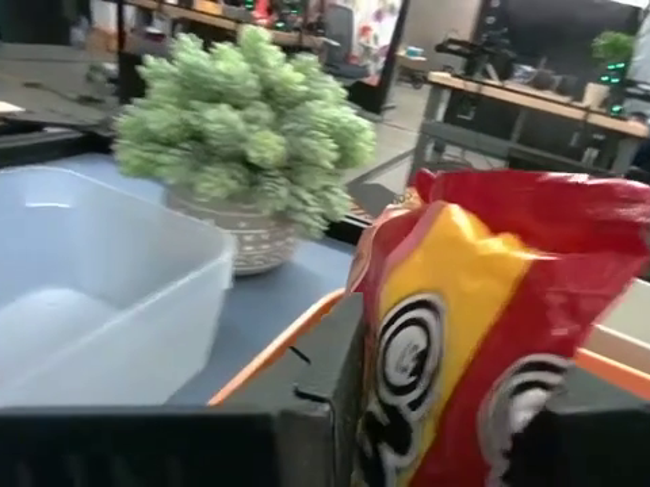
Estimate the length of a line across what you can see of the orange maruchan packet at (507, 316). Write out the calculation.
Real size ~ 4.4 cm
Endpoints: (507, 171), (507, 451)
Size in pixels = 451 - 171 = 280 px
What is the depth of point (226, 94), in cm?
23.7
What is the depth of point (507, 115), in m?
2.748
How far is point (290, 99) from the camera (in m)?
0.256
